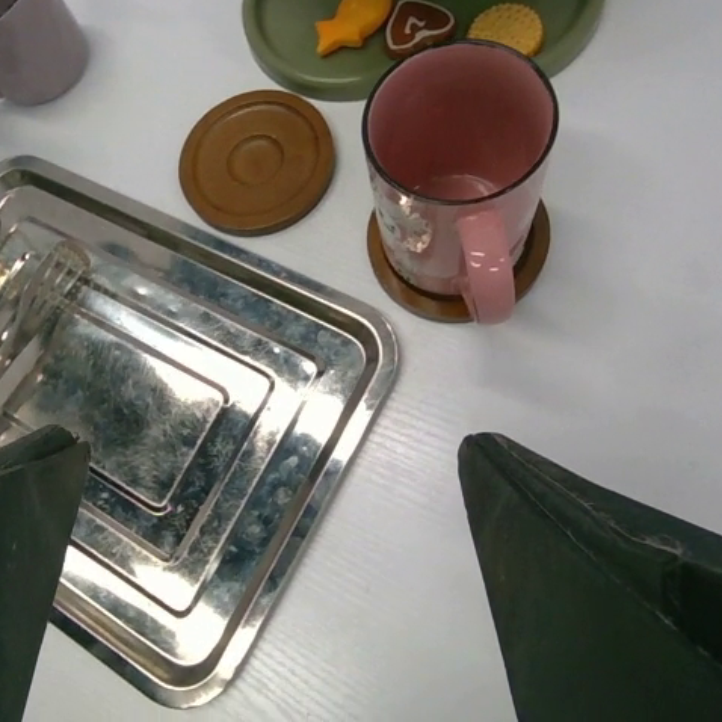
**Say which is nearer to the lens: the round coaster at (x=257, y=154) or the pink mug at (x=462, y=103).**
the pink mug

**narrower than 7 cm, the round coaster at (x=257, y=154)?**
no

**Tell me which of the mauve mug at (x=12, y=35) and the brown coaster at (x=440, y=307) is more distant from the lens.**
the mauve mug

